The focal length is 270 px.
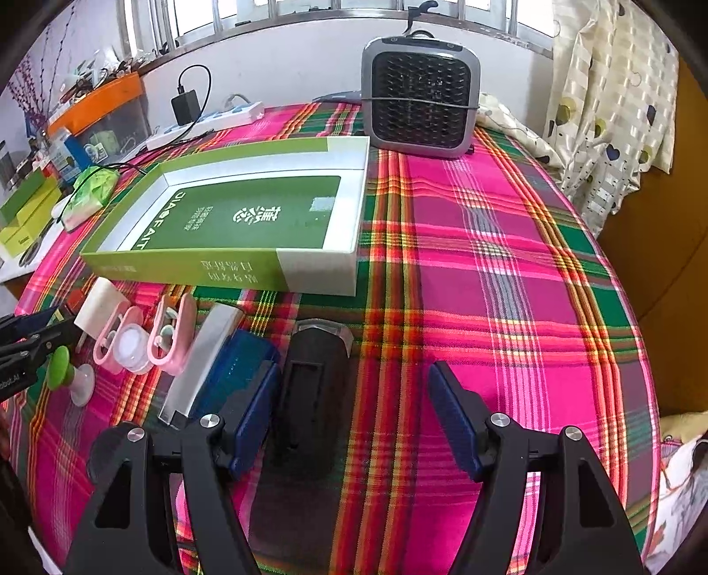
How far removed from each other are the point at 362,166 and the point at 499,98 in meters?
0.561

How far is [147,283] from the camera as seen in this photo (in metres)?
0.164

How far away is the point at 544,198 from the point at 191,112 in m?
0.577

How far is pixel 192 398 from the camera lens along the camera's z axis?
0.108 meters

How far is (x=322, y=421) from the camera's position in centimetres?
9.6

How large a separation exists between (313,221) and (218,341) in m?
0.107

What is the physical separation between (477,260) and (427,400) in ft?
0.325

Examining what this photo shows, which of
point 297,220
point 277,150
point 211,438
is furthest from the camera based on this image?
point 277,150

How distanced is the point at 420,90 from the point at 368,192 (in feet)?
0.387

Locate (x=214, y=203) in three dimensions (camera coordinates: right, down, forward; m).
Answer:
(-0.124, -0.084, 0.213)

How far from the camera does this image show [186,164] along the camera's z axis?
0.228 metres

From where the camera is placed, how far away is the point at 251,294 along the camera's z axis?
15.4 cm

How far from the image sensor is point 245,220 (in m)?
0.194

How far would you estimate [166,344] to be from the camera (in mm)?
123

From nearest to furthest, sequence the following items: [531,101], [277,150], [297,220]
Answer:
1. [297,220]
2. [277,150]
3. [531,101]

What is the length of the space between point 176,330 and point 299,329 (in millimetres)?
69

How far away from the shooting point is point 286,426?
0.306 ft

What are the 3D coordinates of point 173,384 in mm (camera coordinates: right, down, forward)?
(-91, 44, 112)

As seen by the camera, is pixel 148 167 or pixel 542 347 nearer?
pixel 542 347

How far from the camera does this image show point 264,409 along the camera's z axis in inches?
3.61

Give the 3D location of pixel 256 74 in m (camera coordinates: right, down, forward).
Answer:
(-0.221, -0.515, 0.445)

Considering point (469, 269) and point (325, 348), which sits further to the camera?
point (469, 269)
